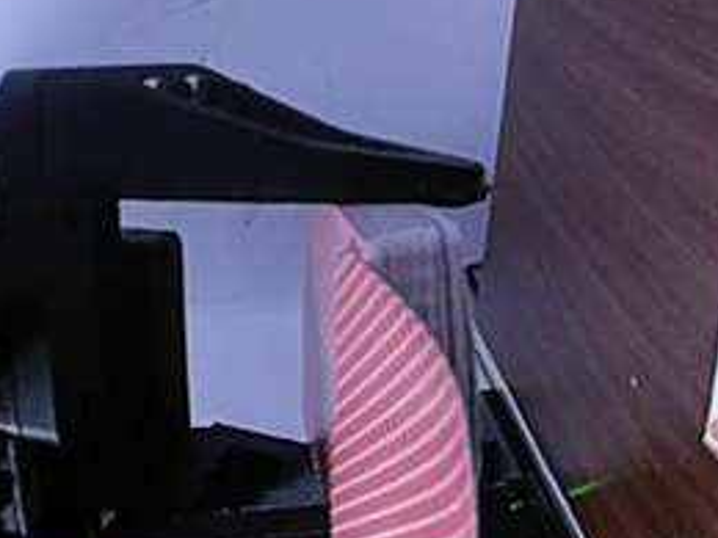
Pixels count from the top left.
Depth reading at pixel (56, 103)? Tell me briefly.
Approximately 159 mm.
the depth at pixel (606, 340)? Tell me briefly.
Depth: 408 mm.
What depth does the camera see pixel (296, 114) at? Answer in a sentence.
Its depth is about 198 mm.
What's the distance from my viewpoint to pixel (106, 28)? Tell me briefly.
535 mm or so.
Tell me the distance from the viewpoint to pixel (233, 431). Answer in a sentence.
Pixel (233, 431) sits about 232 mm away.
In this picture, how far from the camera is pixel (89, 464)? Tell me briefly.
Approximately 190 mm.
